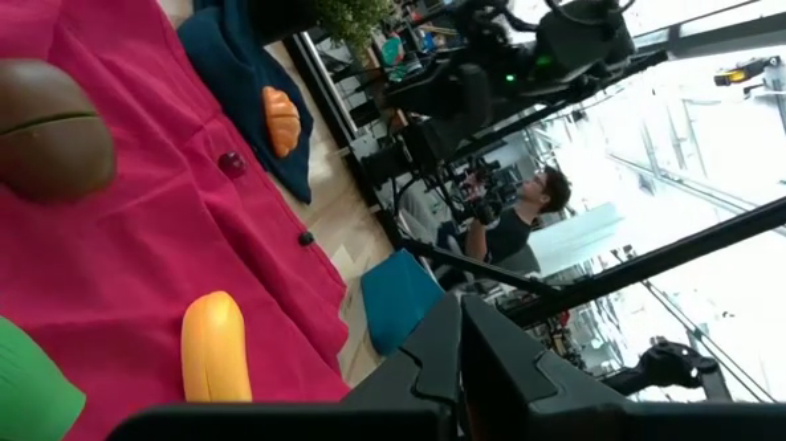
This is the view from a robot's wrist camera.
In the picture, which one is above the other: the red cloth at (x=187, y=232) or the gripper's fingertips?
the red cloth at (x=187, y=232)

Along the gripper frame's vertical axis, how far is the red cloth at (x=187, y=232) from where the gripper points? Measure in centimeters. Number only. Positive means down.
3.5

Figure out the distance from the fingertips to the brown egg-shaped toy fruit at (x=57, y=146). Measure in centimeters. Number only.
19.9

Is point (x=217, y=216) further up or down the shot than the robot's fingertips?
up

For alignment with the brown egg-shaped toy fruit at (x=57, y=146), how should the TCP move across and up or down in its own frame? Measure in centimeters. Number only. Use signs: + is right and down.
(-17.3, -3.1)

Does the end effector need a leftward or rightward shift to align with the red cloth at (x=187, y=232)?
left

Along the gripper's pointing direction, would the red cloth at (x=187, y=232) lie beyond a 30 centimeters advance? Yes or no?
no

